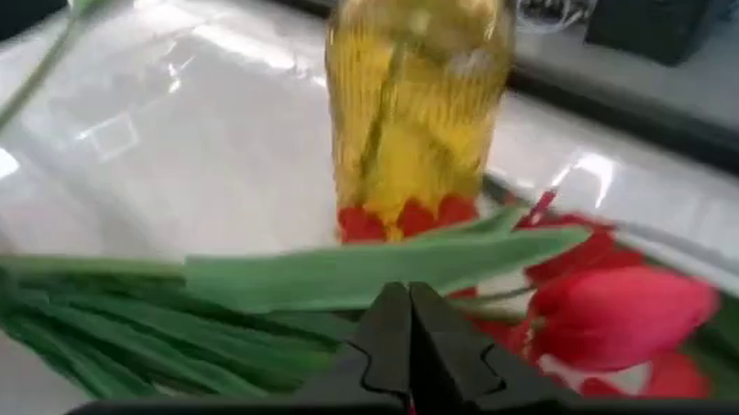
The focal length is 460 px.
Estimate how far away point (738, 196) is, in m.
0.235
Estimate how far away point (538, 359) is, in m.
0.167
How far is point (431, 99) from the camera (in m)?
0.152
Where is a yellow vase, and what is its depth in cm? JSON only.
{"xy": [420, 27], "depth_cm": 14.6}
